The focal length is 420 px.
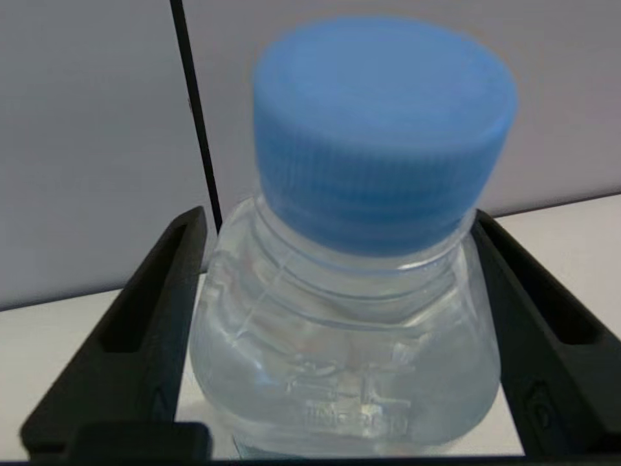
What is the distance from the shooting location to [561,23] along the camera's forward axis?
0.618 feet

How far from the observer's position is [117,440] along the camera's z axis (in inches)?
2.22

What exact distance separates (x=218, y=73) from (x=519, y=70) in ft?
0.469

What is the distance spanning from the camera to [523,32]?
0.187 m

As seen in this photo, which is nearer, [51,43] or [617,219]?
[51,43]

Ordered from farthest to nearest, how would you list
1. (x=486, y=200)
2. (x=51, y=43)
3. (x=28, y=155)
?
(x=486, y=200)
(x=28, y=155)
(x=51, y=43)

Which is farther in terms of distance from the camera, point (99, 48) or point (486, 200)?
point (486, 200)

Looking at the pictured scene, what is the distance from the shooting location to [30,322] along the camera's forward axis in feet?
0.708

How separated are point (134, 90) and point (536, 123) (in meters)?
0.206

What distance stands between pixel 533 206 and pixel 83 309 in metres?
0.294

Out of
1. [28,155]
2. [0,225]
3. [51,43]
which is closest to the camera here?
[51,43]

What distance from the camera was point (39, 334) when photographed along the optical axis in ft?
0.694

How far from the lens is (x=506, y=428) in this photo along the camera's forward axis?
17.8 cm

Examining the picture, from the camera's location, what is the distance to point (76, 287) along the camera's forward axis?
0.747ft

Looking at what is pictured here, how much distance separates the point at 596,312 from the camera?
23.5cm

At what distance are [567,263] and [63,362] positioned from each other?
29.0 centimetres

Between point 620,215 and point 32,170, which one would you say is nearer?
point 32,170

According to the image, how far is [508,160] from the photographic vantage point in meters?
0.248

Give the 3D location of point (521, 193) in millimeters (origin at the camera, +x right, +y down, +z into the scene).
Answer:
(139, -26, 277)

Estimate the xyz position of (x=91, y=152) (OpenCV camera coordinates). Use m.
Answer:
(-0.091, -0.033, 0.170)

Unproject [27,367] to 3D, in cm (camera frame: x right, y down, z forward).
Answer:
(-14.0, 6.6, 20.0)

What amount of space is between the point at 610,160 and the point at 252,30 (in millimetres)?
252

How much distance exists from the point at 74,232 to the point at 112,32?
101 mm
